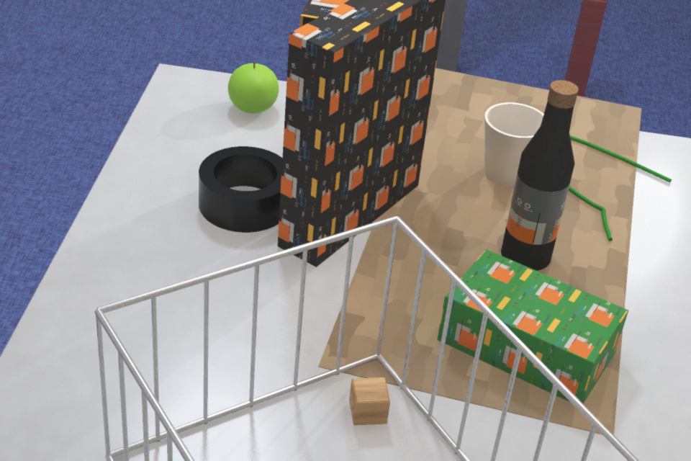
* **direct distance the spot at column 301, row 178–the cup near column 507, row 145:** 1.0 feet
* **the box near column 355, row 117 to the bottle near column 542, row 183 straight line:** 0.7 feet
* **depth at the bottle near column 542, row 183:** 4.1 feet
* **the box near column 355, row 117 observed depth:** 4.0 feet
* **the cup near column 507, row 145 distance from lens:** 4.6 feet
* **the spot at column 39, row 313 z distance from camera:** 4.0 feet
